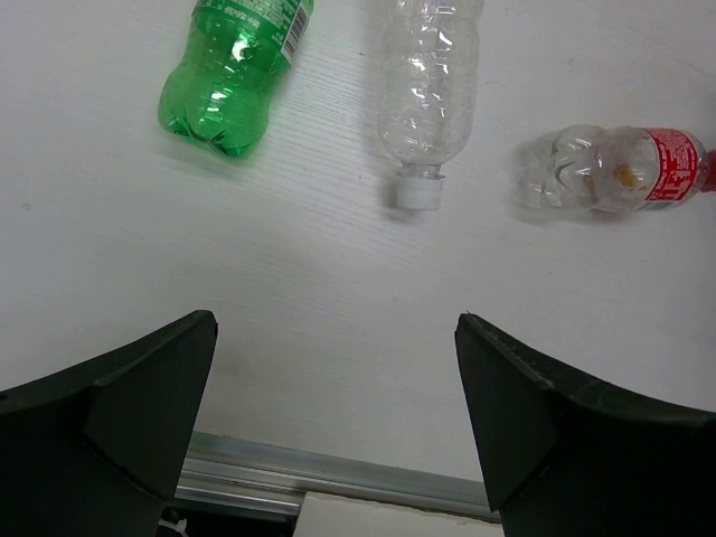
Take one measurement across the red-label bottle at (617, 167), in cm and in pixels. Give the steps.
Actual size ≈ 6.2 cm
Edges: (617, 128), (617, 214)
Apparent size = 214 - 128 = 86 px
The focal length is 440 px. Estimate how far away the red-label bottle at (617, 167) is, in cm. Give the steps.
Distance from the camera = focal length × actual size / apparent size = 440 × 6.2 / 86 = 31.7 cm
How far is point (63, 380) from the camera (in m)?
0.087
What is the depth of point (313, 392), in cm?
33.1
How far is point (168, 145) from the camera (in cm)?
29.0
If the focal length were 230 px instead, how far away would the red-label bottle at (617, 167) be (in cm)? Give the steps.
Distance from the camera = focal length × actual size / apparent size = 230 × 6.2 / 86 = 16.6 cm
